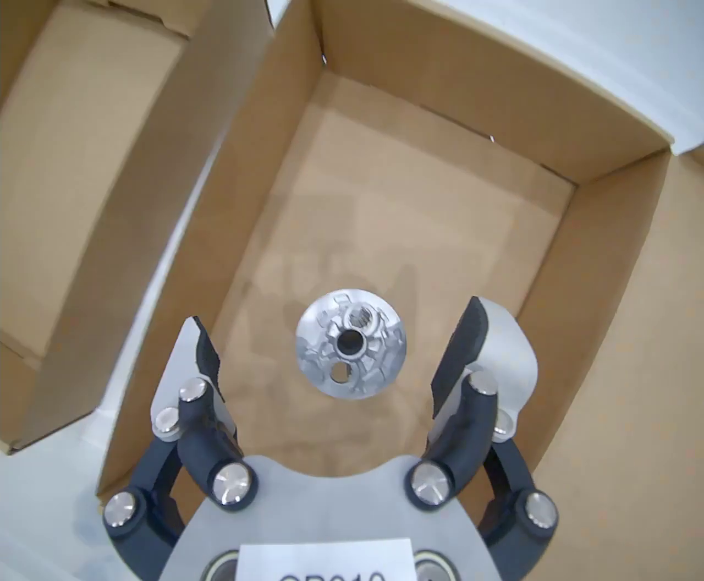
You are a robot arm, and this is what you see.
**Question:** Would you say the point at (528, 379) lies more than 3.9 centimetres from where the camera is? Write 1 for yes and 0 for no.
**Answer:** 1

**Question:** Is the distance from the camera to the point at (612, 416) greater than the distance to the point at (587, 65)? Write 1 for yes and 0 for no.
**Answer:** 0

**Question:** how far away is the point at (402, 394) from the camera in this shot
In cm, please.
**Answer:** 20.2 centimetres

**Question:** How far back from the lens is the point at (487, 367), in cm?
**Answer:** 7.9 centimetres

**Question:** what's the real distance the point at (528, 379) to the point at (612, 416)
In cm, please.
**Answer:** 11.2 centimetres

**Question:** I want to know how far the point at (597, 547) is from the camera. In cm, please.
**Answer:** 12.7 centimetres

